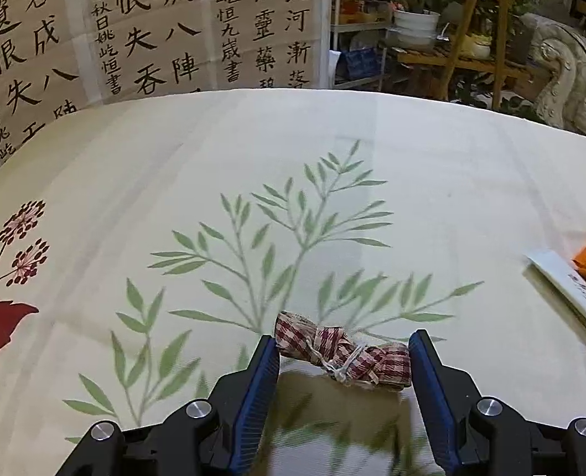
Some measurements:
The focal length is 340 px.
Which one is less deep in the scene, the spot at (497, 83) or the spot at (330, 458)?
the spot at (330, 458)
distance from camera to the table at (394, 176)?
around 0.223 metres
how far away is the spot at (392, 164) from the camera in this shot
around 0.233 metres
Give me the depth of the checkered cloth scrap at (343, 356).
around 0.113 metres
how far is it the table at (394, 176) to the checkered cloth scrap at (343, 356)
around 0.147 metres
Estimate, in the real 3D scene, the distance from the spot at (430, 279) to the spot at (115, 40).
around 0.781 metres
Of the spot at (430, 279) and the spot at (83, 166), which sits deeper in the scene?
the spot at (83, 166)
